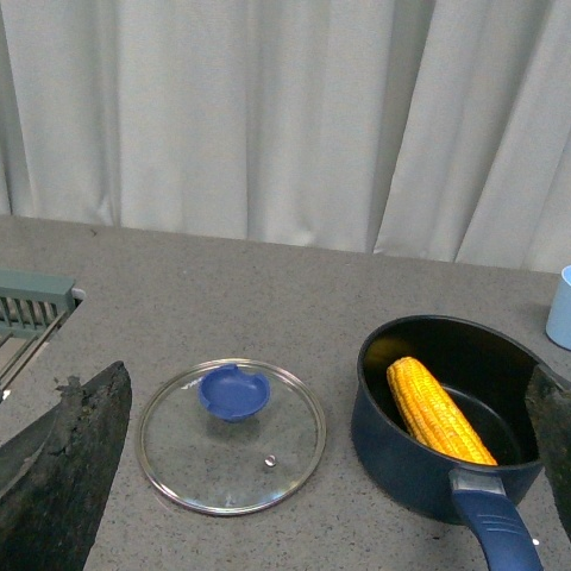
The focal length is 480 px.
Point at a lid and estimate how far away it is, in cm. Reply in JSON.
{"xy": [232, 433], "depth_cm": 42.6}
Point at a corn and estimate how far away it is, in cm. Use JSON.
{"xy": [433, 419], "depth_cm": 38.0}
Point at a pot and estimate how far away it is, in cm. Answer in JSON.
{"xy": [484, 369], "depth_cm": 45.2}
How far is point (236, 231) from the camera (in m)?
0.735
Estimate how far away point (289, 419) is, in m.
0.446
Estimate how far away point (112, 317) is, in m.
0.565
